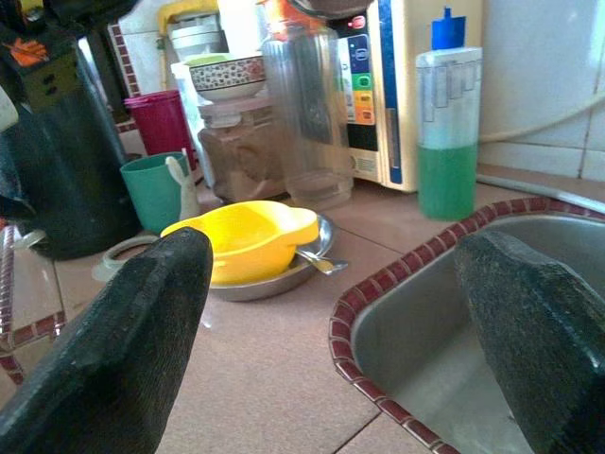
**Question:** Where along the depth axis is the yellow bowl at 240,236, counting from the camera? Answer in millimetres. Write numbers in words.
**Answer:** Three hundred eighty-four millimetres

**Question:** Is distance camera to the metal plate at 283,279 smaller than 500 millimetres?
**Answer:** Yes

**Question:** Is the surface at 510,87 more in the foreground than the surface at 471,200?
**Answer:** No

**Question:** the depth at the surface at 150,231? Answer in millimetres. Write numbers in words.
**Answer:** Four hundred ninety-two millimetres

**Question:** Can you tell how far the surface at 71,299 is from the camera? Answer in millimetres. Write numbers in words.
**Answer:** Three hundred ninety-two millimetres

